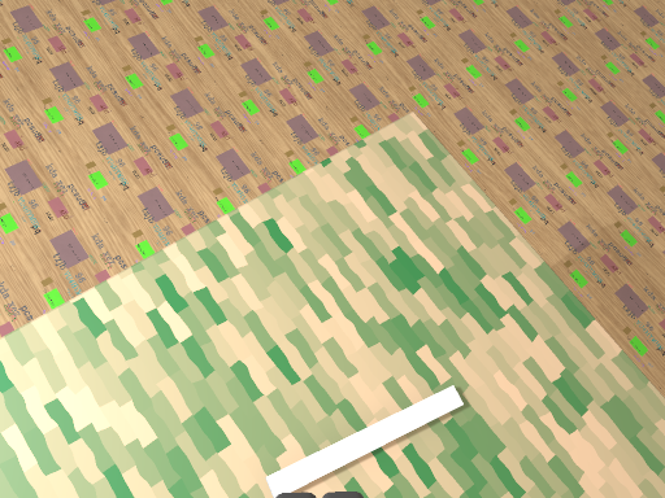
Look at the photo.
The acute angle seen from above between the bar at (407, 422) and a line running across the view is 26 degrees.
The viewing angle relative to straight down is 26 degrees.
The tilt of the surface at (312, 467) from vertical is 90 degrees.
